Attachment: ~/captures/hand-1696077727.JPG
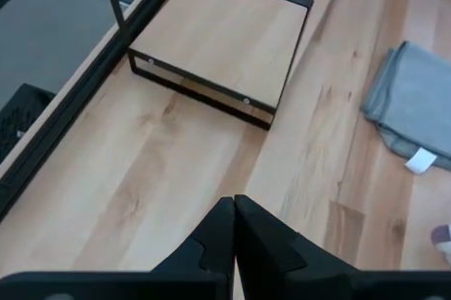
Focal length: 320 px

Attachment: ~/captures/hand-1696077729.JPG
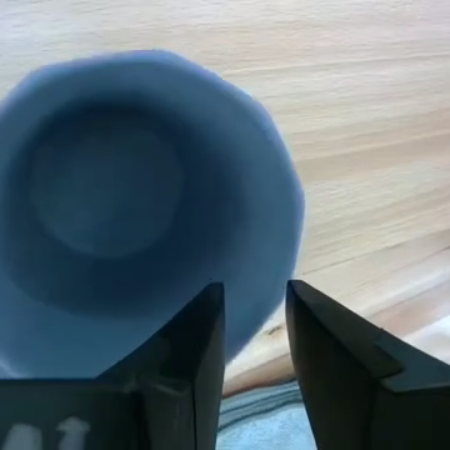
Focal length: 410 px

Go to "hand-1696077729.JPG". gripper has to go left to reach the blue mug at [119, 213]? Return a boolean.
True
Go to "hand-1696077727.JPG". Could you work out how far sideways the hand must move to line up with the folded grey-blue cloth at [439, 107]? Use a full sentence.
I need to move sideways to line up with the folded grey-blue cloth at [439, 107], and the move is 0.285 metres right.
